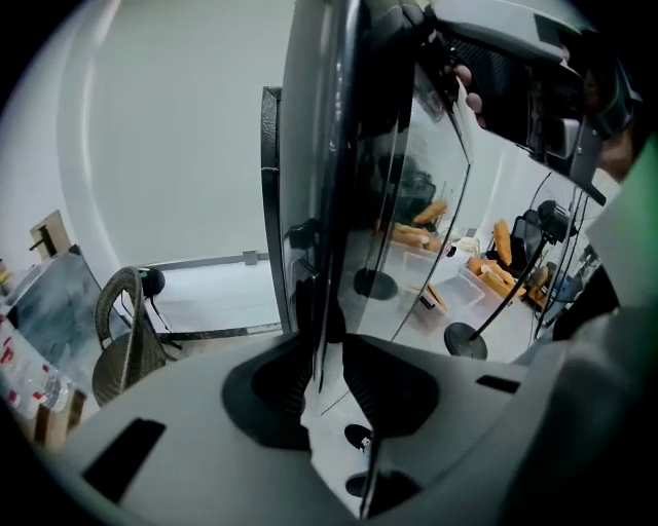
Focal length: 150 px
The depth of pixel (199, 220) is 63.6 cm.
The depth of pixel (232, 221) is 70.8 cm.
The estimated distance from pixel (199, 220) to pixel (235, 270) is 33.4 cm.
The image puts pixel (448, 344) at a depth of 86.5 cm.
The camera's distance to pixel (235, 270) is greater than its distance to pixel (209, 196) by 21.5 cm.
